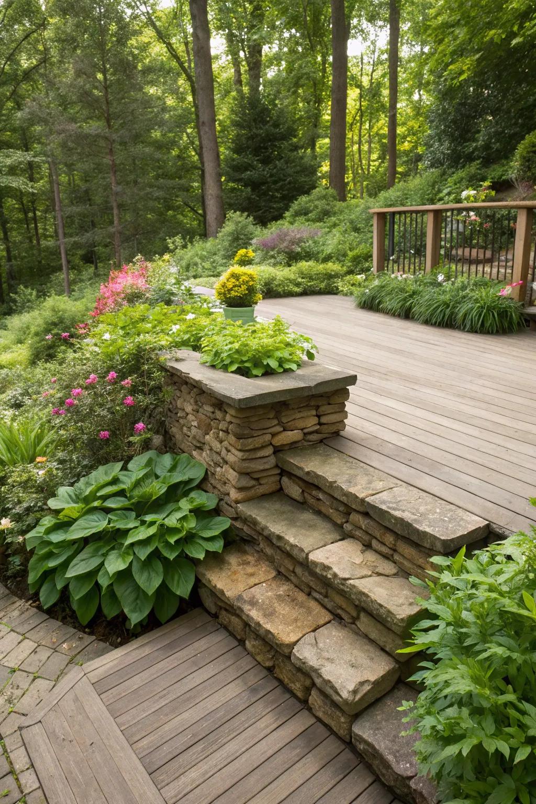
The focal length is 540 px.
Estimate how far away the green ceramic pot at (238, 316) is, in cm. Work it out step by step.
Endpoints: (223, 315), (254, 315)
True size ≈ 25.1 cm
Apparent size = 254 - 223 = 31 px
Depth = focal length · true size / apparent size = 540 · 25.1 / 31 = 437.2 cm
